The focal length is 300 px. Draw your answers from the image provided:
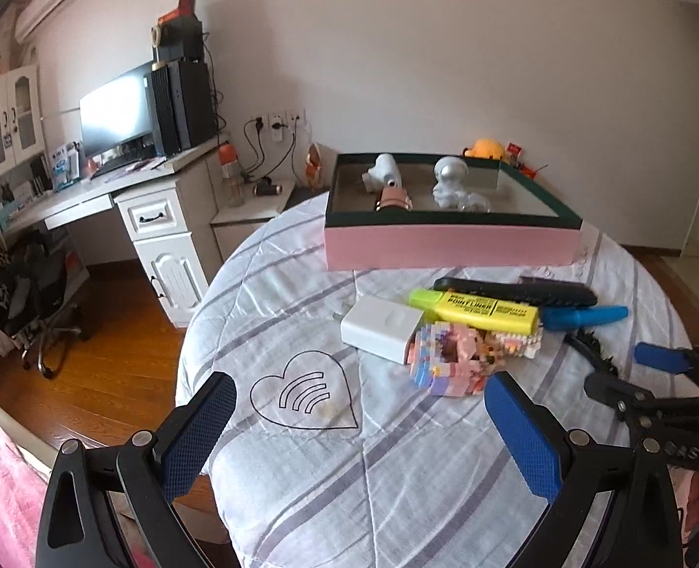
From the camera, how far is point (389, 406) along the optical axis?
167mm

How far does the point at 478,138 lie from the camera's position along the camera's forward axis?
3.978 feet

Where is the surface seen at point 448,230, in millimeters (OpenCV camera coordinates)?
(89, -49, 257)

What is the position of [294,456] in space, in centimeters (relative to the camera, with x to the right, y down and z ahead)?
(-3.0, 9.4, 14.3)

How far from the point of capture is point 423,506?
0.115 m

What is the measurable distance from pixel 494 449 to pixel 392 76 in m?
1.349

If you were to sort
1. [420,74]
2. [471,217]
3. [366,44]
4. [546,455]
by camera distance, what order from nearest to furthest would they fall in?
1. [546,455]
2. [471,217]
3. [366,44]
4. [420,74]

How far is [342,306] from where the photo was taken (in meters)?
0.240

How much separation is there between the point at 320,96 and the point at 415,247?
1158mm

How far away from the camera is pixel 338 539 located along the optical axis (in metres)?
0.106

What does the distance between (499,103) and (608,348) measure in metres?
1.379

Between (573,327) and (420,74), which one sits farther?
(420,74)

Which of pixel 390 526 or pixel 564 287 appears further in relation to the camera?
pixel 564 287

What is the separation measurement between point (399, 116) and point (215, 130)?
0.811m

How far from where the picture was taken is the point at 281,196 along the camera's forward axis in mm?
1179

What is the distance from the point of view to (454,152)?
1.260m

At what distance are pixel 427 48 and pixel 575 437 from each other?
142.2 centimetres

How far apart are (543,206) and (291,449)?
380 mm

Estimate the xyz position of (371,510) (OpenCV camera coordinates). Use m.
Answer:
(0.010, 0.111, 0.116)

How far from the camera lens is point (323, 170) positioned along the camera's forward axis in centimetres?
131.1

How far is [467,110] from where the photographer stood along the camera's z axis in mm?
1135

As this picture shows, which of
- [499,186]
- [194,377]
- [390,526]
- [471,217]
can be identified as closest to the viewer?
[390,526]

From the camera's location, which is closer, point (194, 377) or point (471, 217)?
point (194, 377)
